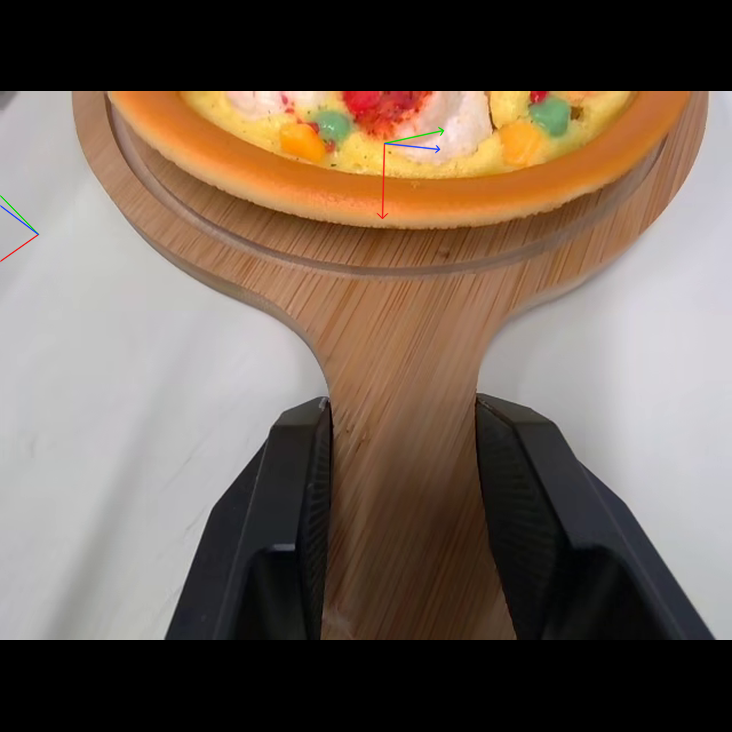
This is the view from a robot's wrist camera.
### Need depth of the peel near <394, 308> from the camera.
10.3cm

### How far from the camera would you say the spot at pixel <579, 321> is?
12.1cm

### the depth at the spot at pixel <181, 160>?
9.6cm

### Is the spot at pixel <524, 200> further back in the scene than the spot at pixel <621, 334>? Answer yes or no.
no

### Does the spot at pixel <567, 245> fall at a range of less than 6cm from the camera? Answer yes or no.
no

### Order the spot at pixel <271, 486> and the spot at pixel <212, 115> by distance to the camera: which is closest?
the spot at pixel <271, 486>

